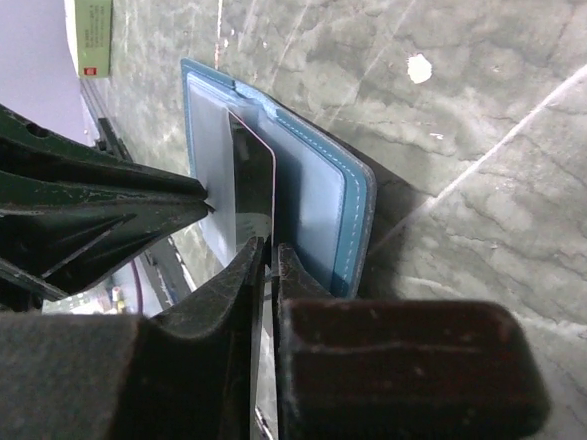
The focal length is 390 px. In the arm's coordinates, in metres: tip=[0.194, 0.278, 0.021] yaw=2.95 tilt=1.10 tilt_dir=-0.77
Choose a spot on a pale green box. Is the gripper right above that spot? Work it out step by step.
Pale green box: at (88, 5)
Going straight down, the gripper lands at: (305, 234)
Gap right in the picture ≈ -0.316 m
Gap up in the picture ≈ 0.103 m
Picture right, in the arm's axes = (cos(yaw), sin(yaw)) = (cos(2.95), sin(2.95)) = (-0.982, 0.190)
Picture up, in the arm's axes = (-sin(yaw), cos(yaw)) = (-0.190, -0.982)
Move = gap right · picture right + gap up · picture up = -0.316 · (-0.982, 0.190) + 0.103 · (-0.190, -0.982) = (0.291, -0.161) m
Goal = tip + move = (0.194, 0.278) + (0.291, -0.161) = (0.485, 0.117) m
Length of the move = √(0.291² + (-0.161)²) = 0.333 m
Lined up (within 0.02 m)? 0.333 ≥ 0.02, so no
